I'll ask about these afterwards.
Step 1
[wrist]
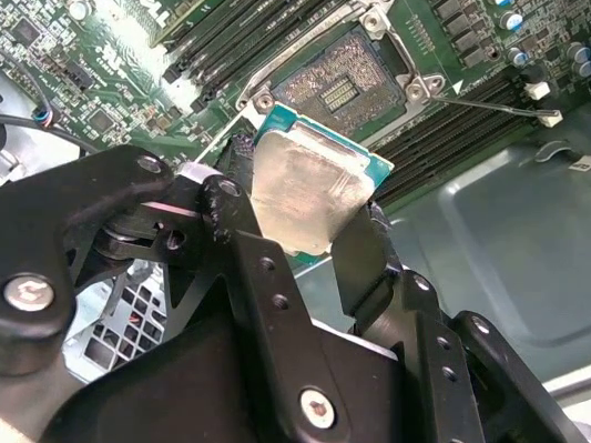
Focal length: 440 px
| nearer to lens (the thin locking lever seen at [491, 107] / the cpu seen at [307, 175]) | the cpu |
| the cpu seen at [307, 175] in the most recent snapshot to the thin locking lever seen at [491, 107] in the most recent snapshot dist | 16.3 centimetres |
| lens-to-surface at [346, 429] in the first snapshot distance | 6.3 centimetres |
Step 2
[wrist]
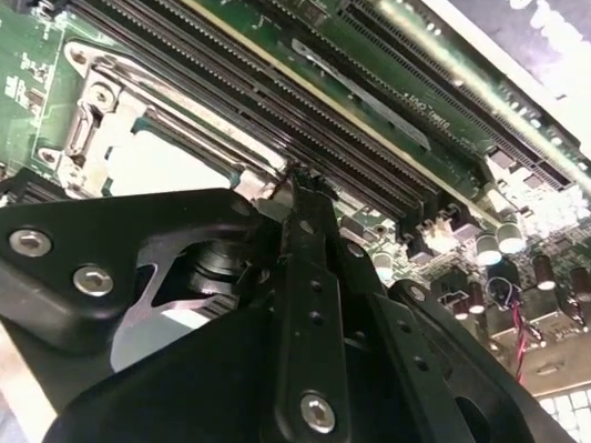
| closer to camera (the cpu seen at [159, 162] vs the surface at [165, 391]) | the surface at [165, 391] |
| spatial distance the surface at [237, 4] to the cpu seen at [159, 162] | 7.2 centimetres |
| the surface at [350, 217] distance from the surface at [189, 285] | 8.6 centimetres |
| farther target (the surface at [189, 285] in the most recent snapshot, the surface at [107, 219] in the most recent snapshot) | the surface at [189, 285] in the most recent snapshot |
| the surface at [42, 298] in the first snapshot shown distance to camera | 5.9 centimetres |
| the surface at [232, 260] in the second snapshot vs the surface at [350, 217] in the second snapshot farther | the surface at [350, 217] in the second snapshot |
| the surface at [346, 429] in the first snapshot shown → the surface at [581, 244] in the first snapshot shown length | 19.2 centimetres |
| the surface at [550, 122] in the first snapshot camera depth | 24.6 centimetres |
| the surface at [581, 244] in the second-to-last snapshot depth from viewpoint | 20.8 centimetres |
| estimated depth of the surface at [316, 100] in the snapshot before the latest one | 25.0 centimetres |
